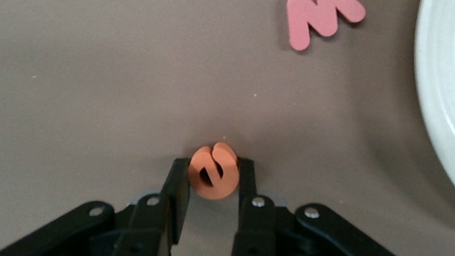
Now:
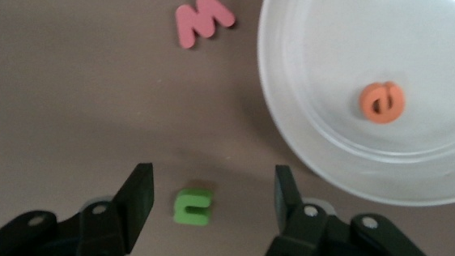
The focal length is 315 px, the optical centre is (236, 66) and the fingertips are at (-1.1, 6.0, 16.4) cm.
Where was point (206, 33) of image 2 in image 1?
[326, 31]
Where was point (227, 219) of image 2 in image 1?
out of view
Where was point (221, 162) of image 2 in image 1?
[330, 204]
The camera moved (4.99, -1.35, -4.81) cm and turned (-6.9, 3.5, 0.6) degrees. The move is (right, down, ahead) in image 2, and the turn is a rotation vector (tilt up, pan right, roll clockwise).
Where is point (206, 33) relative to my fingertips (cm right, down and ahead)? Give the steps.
In image 1: (326, 31)
Lens distortion: small
With the camera's turn undone = (326, 31) rotated by (6.9, -3.5, -0.6) degrees = (307, -8)
Parallax in x = 307 − 206 = 101 px
Pixels from centre = 307 − 236 = 71 px
Depth = (focal length × move right − pixels from centre × move ahead) / parallax = (315 × 4.99 − 71 × (-4.81)) / 101 = (1571.85 − (-341.51)) / 101 = 1913.36 / 101 = 18.9 cm
Right of the camera = (x − centre x) × depth / focal length = (206 − 236) × 18.9 / 315 = -1.8 cm
Down from the camera = (y − centre y) × depth / focal length = (33 − 66) × 18.9 / 315 = -2.0 cm
From the fingertips = (right, down, depth) − fingertips = (-1.8, -2.0, 18.9) − (-1.1, 6.0, 16.4) = (-0.7, -8.0, 2.5) cm
Between the fingers? no
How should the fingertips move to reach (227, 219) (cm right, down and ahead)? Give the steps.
In image 1: out of view, so can't triangulate
Depth ≈ 22.2 cm
Right of the camera = (x − centre x) × depth / focal length = (227 − 236) × 22.2 / 315 = -0.6 cm
Down from the camera = (y − centre y) × depth / focal length = (219 − 66) × 22.2 / 315 = 10.8 cm
From the fingertips = (right, down, depth) − fingertips = (-0.6, 10.8, 22.2) − (-1.1, 6.0, 16.4) = (0.5, 4.8, 5.8) cm
Between the fingers? no
